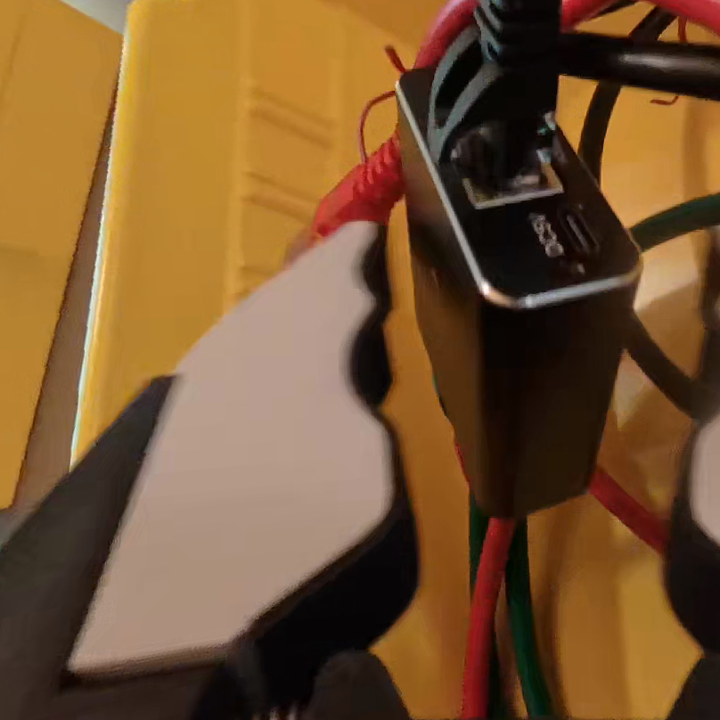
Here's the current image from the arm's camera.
**Question:** Depth comparison between point (x=317, y=65) and point (x=289, y=355): which is farther?
A) point (x=289, y=355)
B) point (x=317, y=65)
**Answer:** B

**Question:** Point (x=289, y=355) and point (x=317, y=65): distance?
A) 8.4 centimetres
B) 12.6 centimetres
C) 18.7 centimetres
D) 27.9 centimetres
**Answer:** B

**Question:** how far is it point (x=533, y=138) to point (x=144, y=475)
A) 2.8 centimetres
B) 28.6 centimetres
C) 6.1 centimetres
D) 13.2 centimetres
**Answer:** C

**Question:** Which has the larger distance to the camera, point (x=249, y=657) or point (x=257, y=14)?
A) point (x=257, y=14)
B) point (x=249, y=657)
**Answer:** A

**Question:** Camera-to-point (x=272, y=628) range?
A) 14.9 centimetres
B) 3.3 centimetres
C) 7.1 centimetres
**Answer:** C

